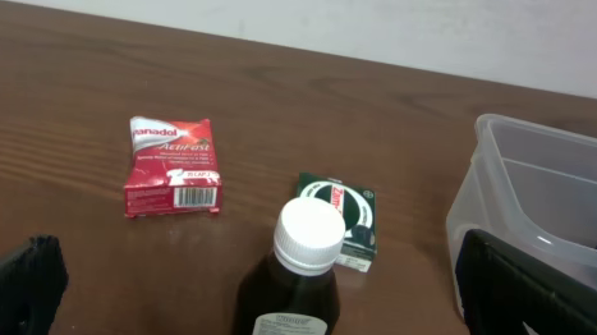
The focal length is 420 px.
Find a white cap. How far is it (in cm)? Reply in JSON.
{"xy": [308, 234], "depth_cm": 17.4}
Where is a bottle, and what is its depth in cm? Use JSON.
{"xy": [286, 296], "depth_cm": 18.6}
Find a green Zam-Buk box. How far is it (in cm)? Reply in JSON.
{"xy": [352, 200], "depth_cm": 31.7}
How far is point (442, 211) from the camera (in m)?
0.362
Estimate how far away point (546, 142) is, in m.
0.313
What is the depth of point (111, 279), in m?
0.266
